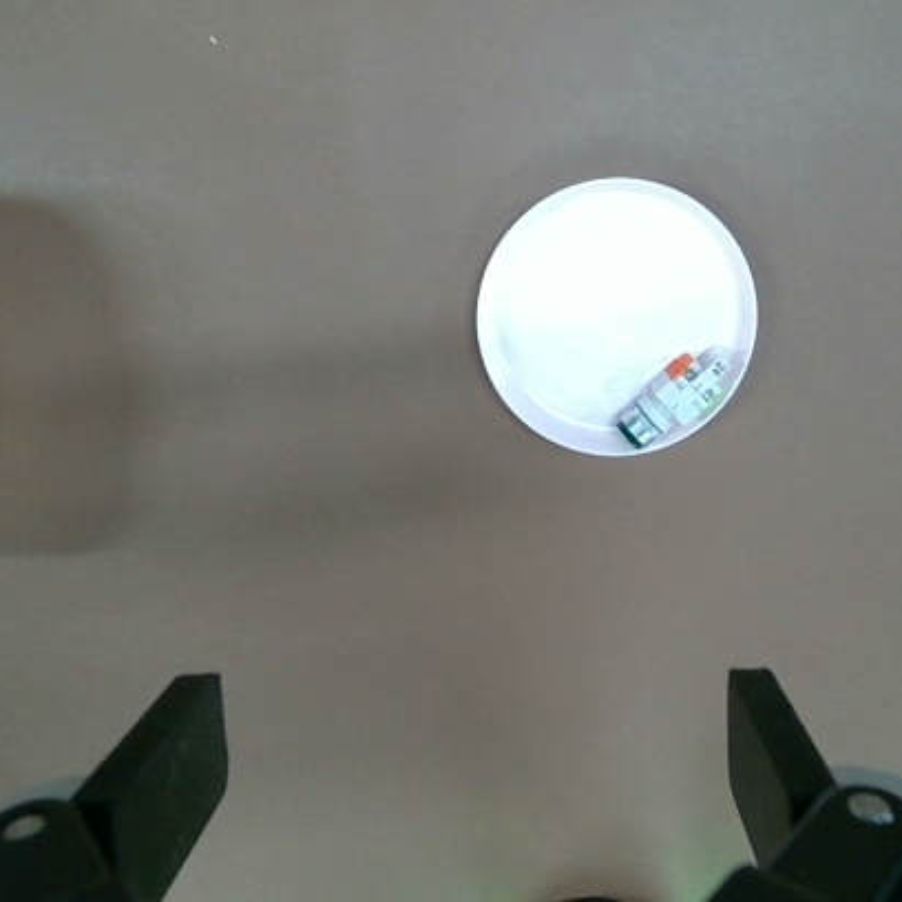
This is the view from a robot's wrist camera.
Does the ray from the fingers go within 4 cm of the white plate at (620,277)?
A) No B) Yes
A
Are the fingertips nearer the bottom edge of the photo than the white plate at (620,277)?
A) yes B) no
A
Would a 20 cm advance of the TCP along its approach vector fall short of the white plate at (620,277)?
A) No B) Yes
B
